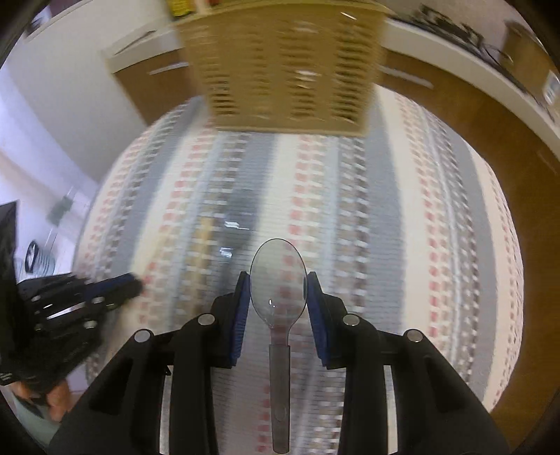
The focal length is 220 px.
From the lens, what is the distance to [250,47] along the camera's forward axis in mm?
129

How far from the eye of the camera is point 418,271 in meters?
0.148

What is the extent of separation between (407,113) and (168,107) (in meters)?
0.577

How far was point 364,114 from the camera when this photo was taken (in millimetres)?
181

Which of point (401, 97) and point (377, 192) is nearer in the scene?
point (377, 192)

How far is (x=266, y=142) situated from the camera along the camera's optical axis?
217 mm

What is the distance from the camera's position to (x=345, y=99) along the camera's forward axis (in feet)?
0.550

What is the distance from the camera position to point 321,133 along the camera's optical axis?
0.691 ft

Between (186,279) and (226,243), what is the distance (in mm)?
47

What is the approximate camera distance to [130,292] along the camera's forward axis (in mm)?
150

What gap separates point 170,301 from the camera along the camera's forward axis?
0.526 ft

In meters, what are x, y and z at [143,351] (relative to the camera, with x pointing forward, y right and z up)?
(0.057, -0.049, -0.045)

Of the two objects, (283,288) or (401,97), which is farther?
(401,97)

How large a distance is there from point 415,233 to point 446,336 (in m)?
0.096

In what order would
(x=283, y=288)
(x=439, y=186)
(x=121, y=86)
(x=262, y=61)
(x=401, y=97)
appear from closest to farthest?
1. (x=283, y=288)
2. (x=262, y=61)
3. (x=439, y=186)
4. (x=401, y=97)
5. (x=121, y=86)

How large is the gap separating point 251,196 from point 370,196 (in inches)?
4.19

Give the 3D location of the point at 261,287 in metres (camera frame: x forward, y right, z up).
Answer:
(0.119, -0.010, -0.034)
